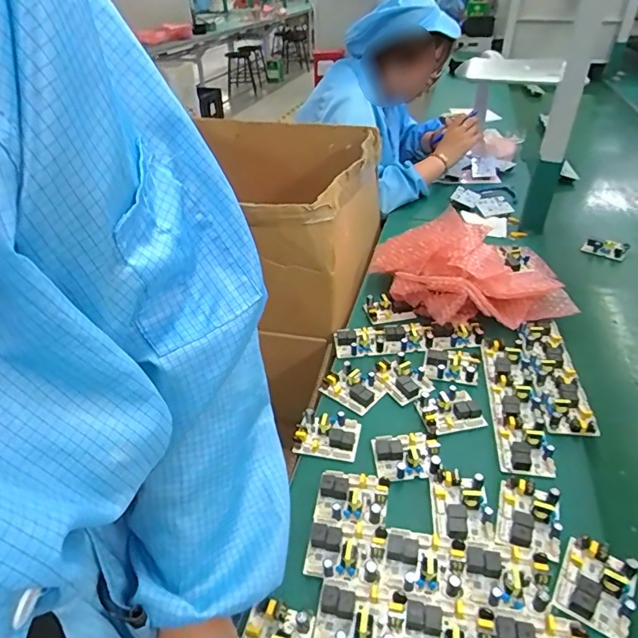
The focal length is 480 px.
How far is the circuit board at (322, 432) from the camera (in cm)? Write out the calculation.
Edges: (296, 428), (359, 438)
Real size ≈ 8.3 cm
Size in pixels = √((359 − 296)² + (438 − 428)²) = 64 px
Depth = focal length × real size / size in pixels = 480 × 8.3 / 64 = 62.3 cm
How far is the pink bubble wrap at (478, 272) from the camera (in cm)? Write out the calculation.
Edges: (407, 231), (566, 316)
Real size ≈ 32.4 cm
Size in pixels = √((566 − 407)² + (316 − 231)²) = 180 px
Depth = focal length × real size / size in pixels = 480 × 32.4 / 180 = 86.4 cm
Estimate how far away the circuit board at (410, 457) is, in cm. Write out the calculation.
Edges: (373, 457), (439, 457)
Real size ≈ 8.2 cm
Size in pixels = 439 − 373 = 66 px
Depth = focal length × real size / size in pixels = 480 × 8.2 / 66 = 59.6 cm
